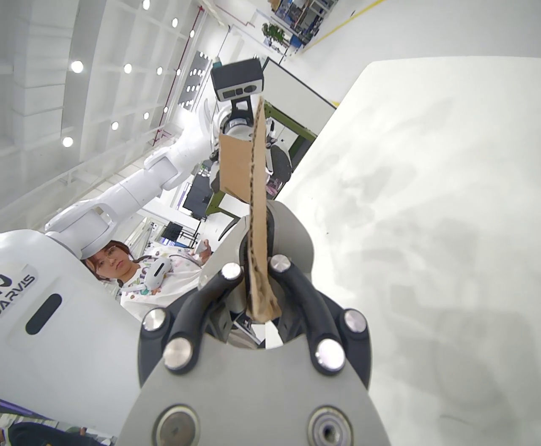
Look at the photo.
Operator: Measure the person located at (139, 270) to the point at (170, 214), straight line.
Robot: About 448.0 centimetres
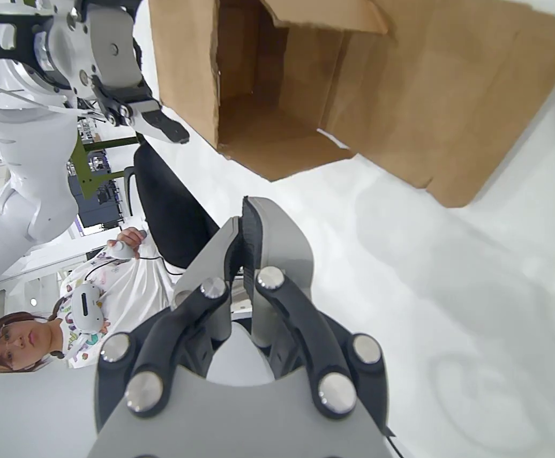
Operator: Measure the point at (377, 284) to the carton located at (293, 66), straight line.
Robot: About 16.2 centimetres
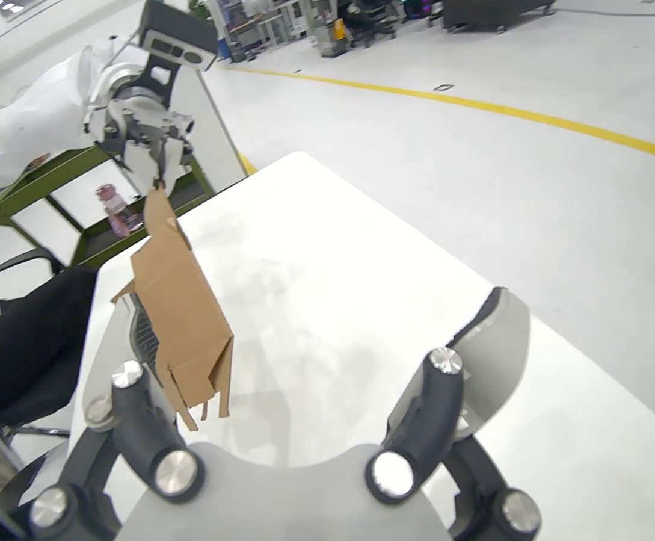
Operator: Measure the green-framed cart located at (73, 166) to the point at (379, 313), straight line.
Robot: About 95.6 centimetres
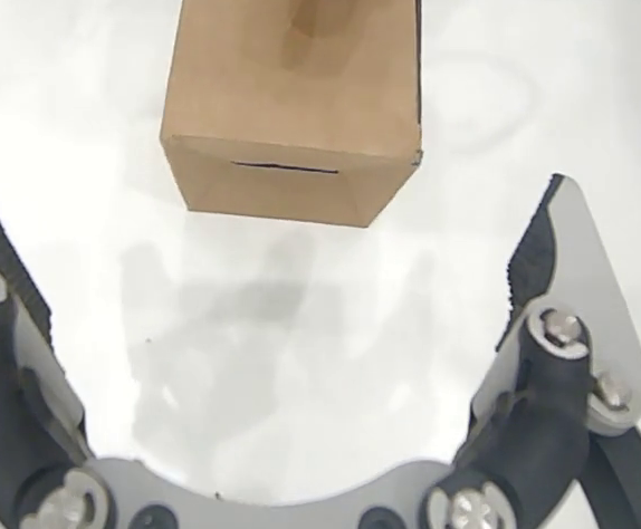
Operator: Measure the point at (241, 40) to the carton located at (294, 82), straight line.
Robot: About 2.3 centimetres
